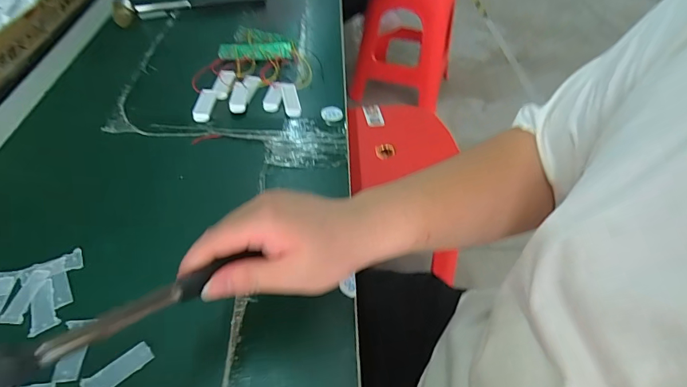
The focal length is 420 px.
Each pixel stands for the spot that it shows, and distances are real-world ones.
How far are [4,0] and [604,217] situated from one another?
81.4 cm

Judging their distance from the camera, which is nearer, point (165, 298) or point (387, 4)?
point (165, 298)

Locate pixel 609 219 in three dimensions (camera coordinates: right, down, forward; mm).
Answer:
(147, 14, 231)

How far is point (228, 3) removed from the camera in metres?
0.73

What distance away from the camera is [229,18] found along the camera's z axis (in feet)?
2.45

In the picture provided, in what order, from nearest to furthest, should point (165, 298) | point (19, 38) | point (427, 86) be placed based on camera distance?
point (165, 298) < point (19, 38) < point (427, 86)

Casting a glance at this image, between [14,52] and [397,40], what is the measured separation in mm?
1686

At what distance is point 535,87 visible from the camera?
6.436 feet

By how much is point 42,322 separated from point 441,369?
341 mm

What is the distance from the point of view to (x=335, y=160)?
1.591 ft

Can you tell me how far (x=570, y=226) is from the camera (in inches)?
10.12

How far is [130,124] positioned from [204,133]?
0.09 meters

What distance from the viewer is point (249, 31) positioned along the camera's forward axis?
65.6 cm

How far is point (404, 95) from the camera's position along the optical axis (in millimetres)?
1747

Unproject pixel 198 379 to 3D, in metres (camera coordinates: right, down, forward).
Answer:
(-0.109, 0.140, 0.314)

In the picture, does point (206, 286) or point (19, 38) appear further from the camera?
point (19, 38)

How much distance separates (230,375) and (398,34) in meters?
1.85

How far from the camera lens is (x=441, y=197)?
0.34 m

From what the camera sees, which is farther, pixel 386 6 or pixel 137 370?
pixel 386 6

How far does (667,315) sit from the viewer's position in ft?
0.64

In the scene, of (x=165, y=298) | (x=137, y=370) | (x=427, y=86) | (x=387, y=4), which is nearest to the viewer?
(x=165, y=298)

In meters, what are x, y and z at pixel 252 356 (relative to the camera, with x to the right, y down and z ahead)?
(-0.071, 0.127, 0.325)

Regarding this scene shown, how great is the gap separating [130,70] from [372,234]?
46.5 centimetres
